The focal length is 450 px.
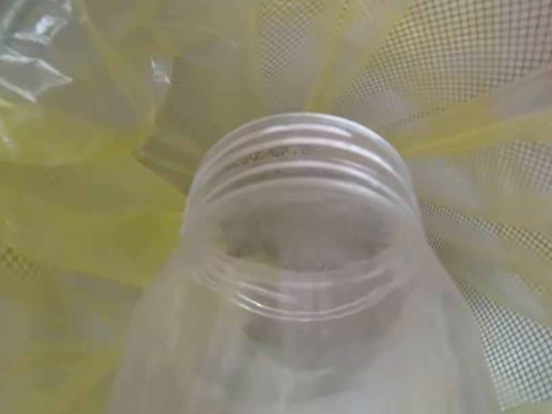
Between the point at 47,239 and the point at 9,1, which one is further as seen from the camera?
the point at 47,239

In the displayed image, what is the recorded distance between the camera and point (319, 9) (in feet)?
0.607

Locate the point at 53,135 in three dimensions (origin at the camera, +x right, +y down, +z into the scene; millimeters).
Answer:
(-64, -19, 137)

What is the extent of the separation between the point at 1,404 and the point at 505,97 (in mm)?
198

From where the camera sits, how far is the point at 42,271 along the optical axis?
0.150m

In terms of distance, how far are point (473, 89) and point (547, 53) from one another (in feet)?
0.131

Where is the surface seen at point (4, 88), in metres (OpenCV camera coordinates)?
(-0.068, -0.027, 0.120)

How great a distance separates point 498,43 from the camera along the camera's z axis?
0.172m

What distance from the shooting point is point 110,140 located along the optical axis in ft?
0.539

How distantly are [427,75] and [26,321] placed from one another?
18.4cm

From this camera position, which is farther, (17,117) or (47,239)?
(47,239)

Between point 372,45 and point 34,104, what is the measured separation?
14.1 centimetres

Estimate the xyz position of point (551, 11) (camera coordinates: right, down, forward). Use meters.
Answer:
(0.091, -0.060, 0.149)

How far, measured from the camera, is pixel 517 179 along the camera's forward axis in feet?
0.641

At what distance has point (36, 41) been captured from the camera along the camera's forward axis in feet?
0.397

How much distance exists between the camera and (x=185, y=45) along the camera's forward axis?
0.169 m

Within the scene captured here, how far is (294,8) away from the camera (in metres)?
0.182

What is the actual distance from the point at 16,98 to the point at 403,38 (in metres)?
0.149

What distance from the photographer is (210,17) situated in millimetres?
162

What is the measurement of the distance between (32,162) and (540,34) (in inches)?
6.63
